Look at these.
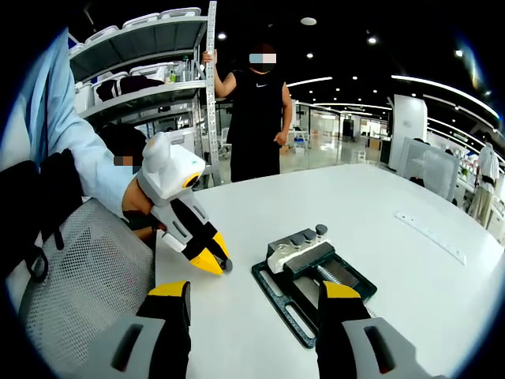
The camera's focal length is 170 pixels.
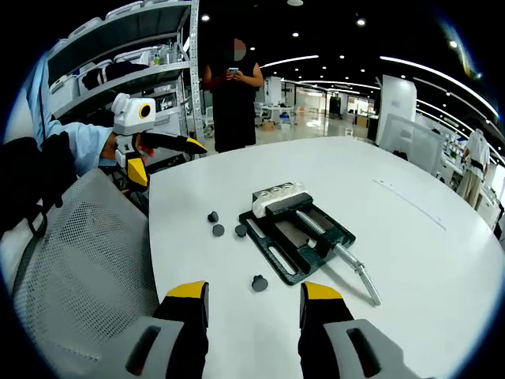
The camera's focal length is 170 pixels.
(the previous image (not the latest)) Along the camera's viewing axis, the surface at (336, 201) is 43 cm out.
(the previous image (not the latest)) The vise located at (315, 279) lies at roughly 19 cm from the camera.
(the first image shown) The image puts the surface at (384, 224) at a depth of 31 cm.
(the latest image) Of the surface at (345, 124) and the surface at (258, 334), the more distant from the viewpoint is the surface at (345, 124).
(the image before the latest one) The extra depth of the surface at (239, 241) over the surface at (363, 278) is 11 cm.
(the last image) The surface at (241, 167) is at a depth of 48 cm.
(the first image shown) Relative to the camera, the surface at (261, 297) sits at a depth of 19 cm.
